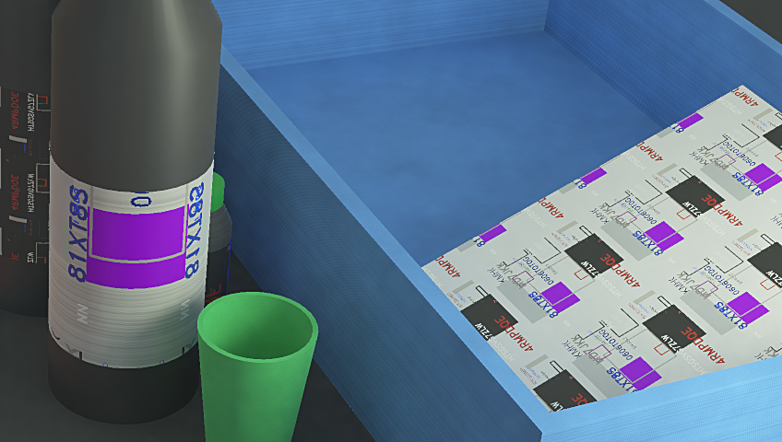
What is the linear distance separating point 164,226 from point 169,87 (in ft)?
0.275

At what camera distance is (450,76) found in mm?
1399

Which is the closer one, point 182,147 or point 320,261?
point 182,147

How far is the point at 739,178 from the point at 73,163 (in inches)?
16.65

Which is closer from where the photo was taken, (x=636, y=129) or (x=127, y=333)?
(x=127, y=333)

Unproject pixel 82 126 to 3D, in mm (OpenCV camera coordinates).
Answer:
(-158, -49, 894)

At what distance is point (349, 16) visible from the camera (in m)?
1.389

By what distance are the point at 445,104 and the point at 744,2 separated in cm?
38.8

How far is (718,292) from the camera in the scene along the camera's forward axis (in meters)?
1.023

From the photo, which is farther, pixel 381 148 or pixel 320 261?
pixel 381 148

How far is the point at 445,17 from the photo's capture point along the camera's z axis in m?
1.435

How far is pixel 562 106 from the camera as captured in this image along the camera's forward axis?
1.377 m

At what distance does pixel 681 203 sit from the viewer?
1.080m

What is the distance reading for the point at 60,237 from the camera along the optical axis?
0.942 m

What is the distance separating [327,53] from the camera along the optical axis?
1399mm

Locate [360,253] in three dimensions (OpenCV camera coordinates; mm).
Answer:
(-17, 18, 980)

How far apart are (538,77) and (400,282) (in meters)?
0.510
